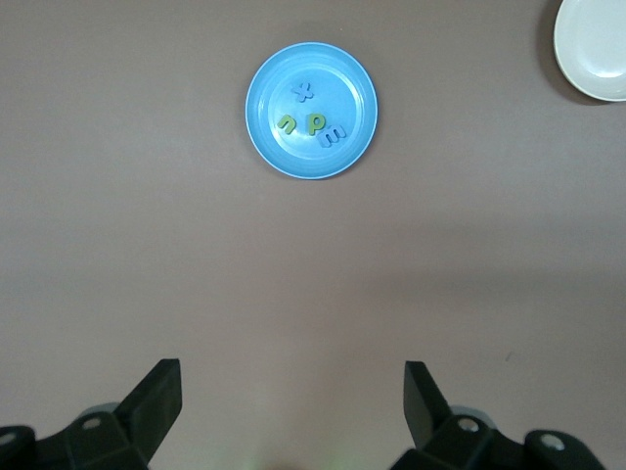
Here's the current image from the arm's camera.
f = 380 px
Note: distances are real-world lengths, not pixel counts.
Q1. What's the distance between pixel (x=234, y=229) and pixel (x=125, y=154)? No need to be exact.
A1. 0.21 metres

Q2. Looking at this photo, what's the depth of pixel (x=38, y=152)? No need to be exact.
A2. 0.61 metres

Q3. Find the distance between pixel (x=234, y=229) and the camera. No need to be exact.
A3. 0.62 metres

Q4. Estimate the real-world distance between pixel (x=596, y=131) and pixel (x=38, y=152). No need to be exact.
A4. 0.89 metres

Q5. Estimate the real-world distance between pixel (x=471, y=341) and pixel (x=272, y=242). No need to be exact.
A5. 0.38 metres

